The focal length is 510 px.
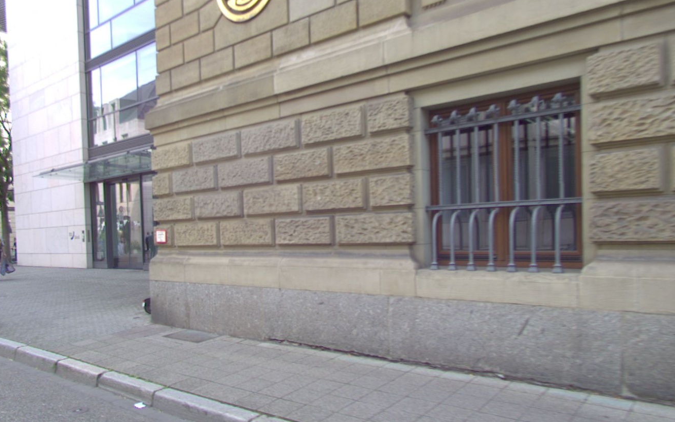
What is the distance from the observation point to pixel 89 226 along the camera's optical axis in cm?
1930

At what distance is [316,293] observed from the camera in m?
5.94

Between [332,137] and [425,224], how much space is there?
1447 mm

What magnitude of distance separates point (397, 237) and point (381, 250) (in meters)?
0.26

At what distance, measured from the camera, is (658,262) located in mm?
4184

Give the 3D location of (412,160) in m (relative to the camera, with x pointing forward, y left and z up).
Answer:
(5.41, -0.75, 0.49)

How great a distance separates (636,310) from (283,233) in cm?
368

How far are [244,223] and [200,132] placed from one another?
5.15 ft

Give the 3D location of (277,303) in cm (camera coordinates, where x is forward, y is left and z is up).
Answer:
(630, 75, -112)

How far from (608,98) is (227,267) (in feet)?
15.2

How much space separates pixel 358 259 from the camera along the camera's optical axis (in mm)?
5711

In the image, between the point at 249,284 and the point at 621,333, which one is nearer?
the point at 621,333

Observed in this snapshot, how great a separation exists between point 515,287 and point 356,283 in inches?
64.2

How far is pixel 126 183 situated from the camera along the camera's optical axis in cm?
1833

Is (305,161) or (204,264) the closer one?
(305,161)

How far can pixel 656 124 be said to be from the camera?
13.9 feet

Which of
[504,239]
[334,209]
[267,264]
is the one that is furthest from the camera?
[267,264]

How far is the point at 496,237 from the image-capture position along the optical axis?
525 cm

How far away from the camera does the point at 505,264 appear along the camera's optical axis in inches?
195

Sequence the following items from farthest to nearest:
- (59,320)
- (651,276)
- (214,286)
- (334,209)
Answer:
(59,320) → (214,286) → (334,209) → (651,276)

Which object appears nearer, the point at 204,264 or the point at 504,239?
the point at 504,239

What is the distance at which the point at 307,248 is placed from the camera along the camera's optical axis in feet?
20.2

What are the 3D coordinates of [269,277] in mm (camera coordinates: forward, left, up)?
(6372, 852, -815)
